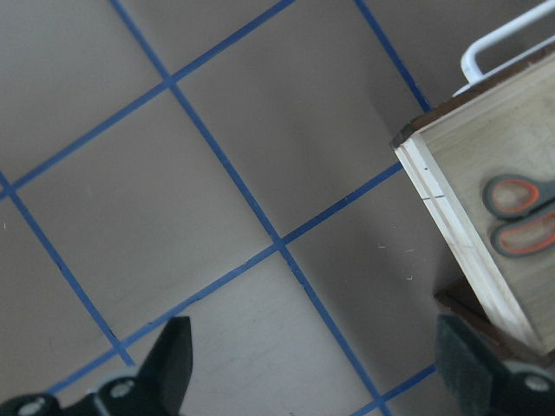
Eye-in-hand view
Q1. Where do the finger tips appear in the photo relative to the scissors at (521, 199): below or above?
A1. In the photo, the finger tips are below the scissors at (521, 199).

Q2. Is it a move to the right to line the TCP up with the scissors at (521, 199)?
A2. Yes

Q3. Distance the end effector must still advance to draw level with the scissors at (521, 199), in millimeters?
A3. Close to 216 mm.

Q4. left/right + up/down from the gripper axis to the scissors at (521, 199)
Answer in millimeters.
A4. Go 212 mm right and 44 mm up.

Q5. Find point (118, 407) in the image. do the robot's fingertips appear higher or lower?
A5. The robot's fingertips are higher in the image.

